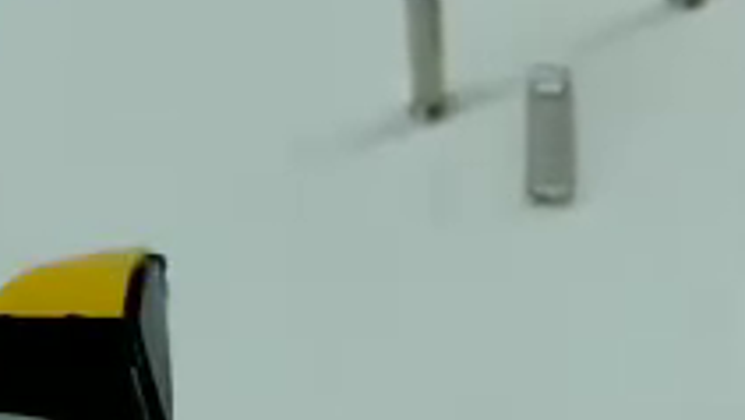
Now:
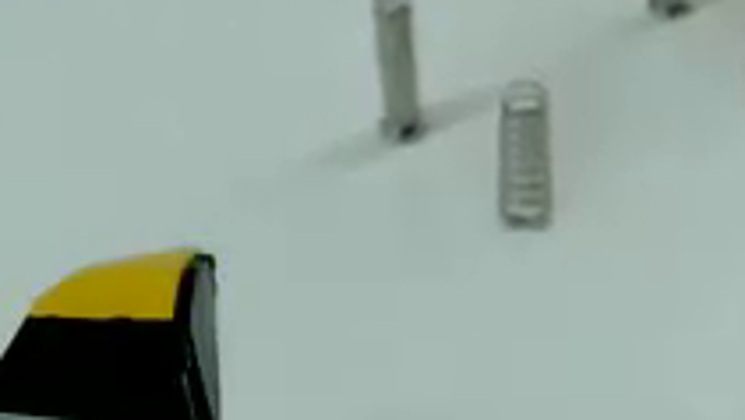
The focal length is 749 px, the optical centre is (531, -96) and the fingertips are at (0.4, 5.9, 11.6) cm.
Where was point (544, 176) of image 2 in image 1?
[569, 157]
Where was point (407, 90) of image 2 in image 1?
[434, 72]
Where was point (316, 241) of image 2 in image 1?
[341, 218]
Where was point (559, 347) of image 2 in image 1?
[580, 322]
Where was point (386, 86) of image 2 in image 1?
[414, 68]
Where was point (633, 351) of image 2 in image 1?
[652, 328]
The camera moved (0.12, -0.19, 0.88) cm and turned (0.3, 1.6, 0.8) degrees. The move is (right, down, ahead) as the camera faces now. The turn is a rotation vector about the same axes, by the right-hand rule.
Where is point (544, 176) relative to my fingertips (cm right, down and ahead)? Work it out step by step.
In image 1: (569, 157)
Lens distortion: too large to triangulate
Depth by eye ~ 23.4 cm
Right of the camera ~ 0.4 cm
Down from the camera ~ 8.9 cm
From the fingertips = (right, down, depth) - fingertips = (0.4, 8.9, 23.4) - (0.4, 5.9, 11.6) = (0.0, 3.0, 11.8) cm
Is that point where the fingertips would close? no
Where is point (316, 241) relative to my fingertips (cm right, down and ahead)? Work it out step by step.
In image 1: (341, 218)
Lens distortion: too large to triangulate
Depth by eye ~ 20.7 cm
Right of the camera ~ -6.6 cm
Down from the camera ~ 10.4 cm
From the fingertips = (right, down, depth) - fingertips = (-6.6, 10.4, 20.7) - (0.4, 5.9, 11.6) = (-7.0, 4.5, 9.1) cm
Is that point where the fingertips would close? no
